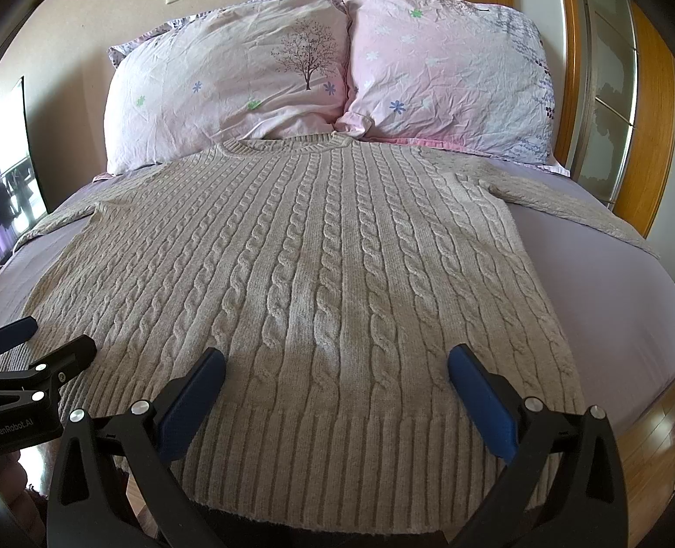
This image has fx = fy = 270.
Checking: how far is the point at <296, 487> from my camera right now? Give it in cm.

Around 7.3 centimeters.

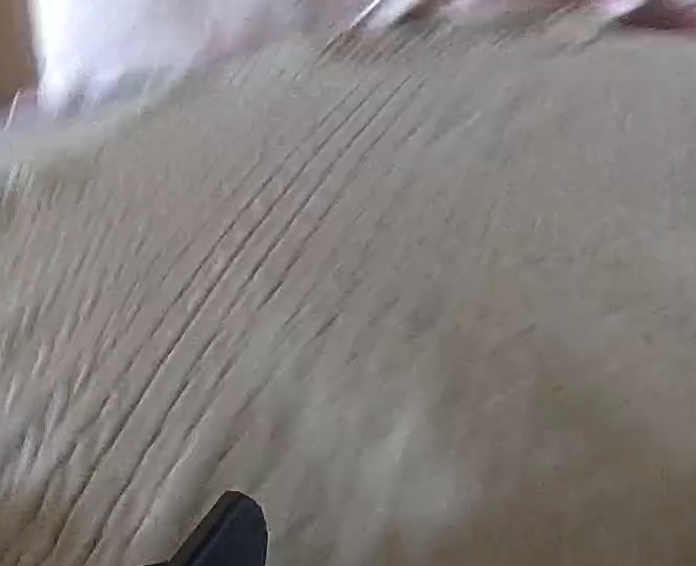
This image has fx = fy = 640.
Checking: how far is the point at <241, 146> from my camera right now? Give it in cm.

Around 33.8 centimeters.

